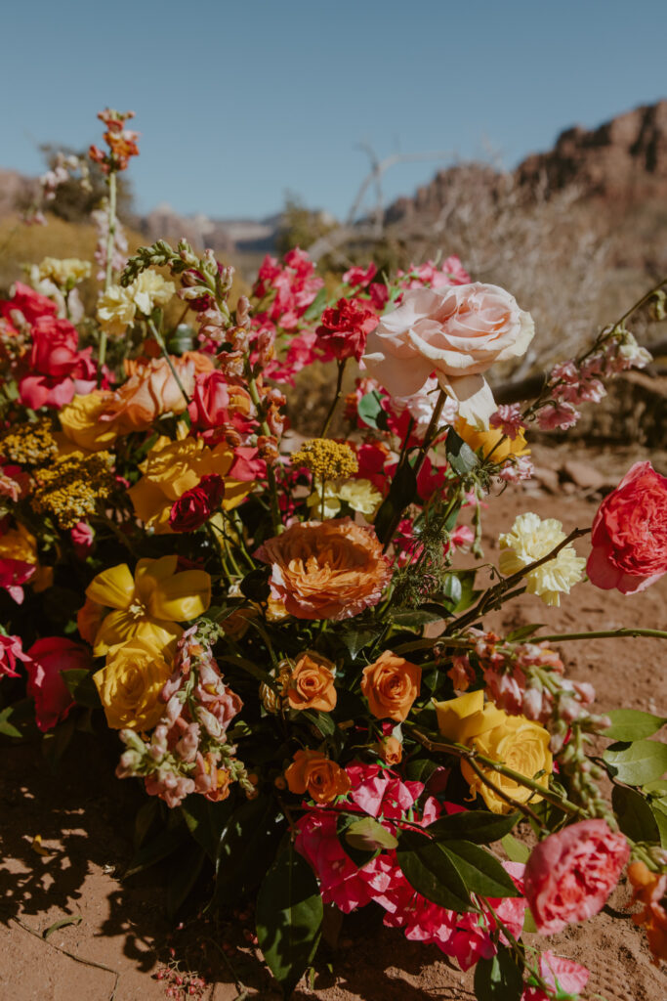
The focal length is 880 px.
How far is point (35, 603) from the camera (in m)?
0.810
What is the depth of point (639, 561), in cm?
51.6
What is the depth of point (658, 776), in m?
0.634
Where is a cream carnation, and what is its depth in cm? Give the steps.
Position in the image: (537, 547)
Opposite edges: (514, 522), (569, 591)
Size in the image = √((569 − 514)² + (591 − 522)²) = 88 px
Real size ≈ 6.1 cm
Depth = focal length × real size / size in the image = 880 × 6.1 / 88 = 61.0 cm
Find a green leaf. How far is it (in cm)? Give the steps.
Position in the image: (289, 917)
Opposite edges: (287, 995), (291, 845)
Size in the image = √((291 − 287)² + (995 − 845)²) = 150 px
Real size ≈ 9.8 cm
Depth = focal length × real size / size in the image = 880 × 9.8 / 150 = 57.5 cm
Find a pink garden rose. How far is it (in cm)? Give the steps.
Position in the image: (448, 342)
Opposite edges: (364, 359), (534, 326)
Size in the image = √((534 − 364)² + (359 − 326)²) = 173 px
Real size ≈ 9.8 cm
Depth = focal length × real size / size in the image = 880 × 9.8 / 173 = 49.8 cm
